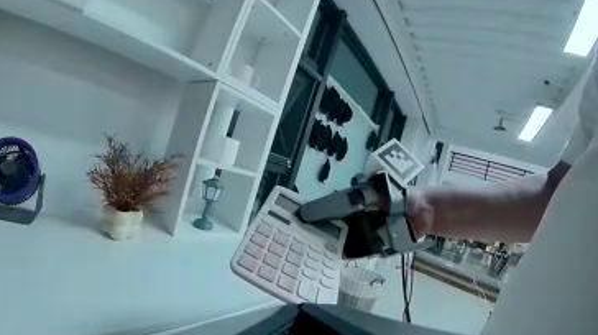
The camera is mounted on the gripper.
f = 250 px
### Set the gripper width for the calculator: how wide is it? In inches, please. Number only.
4.8

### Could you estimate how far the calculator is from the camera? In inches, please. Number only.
10.8

